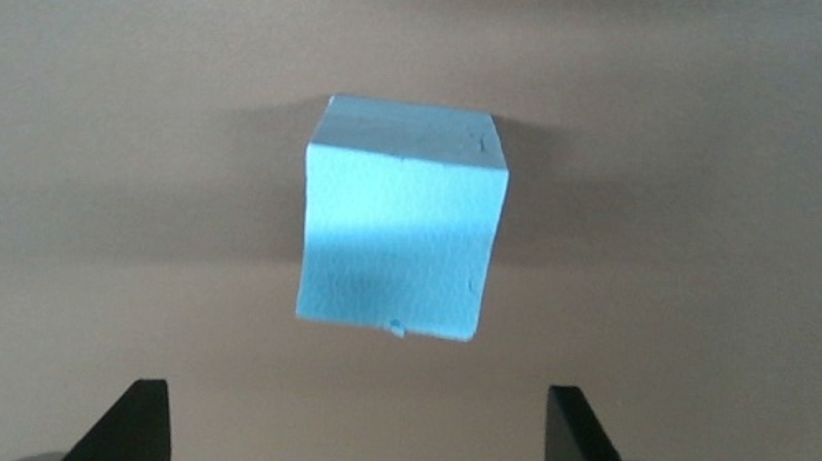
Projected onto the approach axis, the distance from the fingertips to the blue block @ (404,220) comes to 2.4 cm.
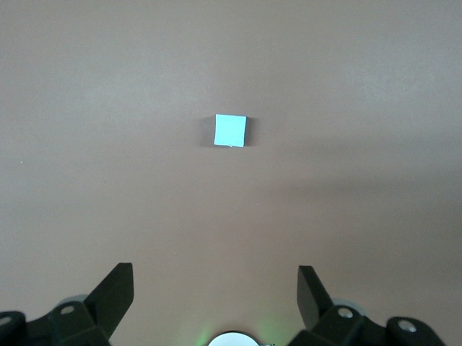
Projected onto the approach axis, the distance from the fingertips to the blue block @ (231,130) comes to 41.1 cm.
